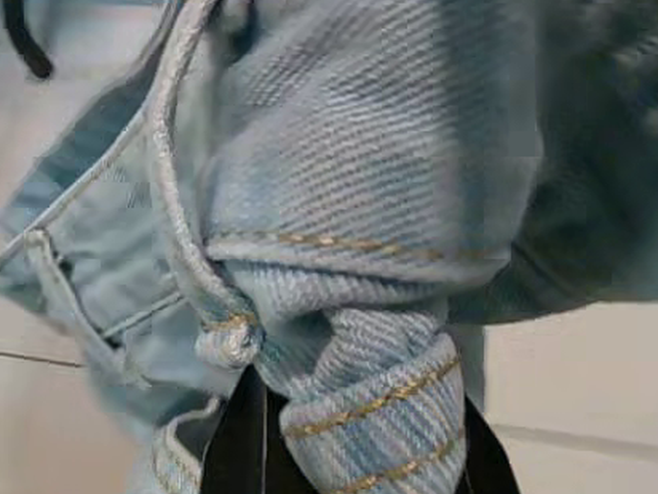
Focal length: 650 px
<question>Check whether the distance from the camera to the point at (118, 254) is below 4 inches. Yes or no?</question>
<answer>No.</answer>
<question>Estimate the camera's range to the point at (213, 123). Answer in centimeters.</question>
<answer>Approx. 7.4 centimeters.</answer>
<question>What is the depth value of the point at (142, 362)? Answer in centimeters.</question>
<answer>Approx. 15.0 centimeters.</answer>
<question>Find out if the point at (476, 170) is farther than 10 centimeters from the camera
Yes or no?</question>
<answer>No.</answer>
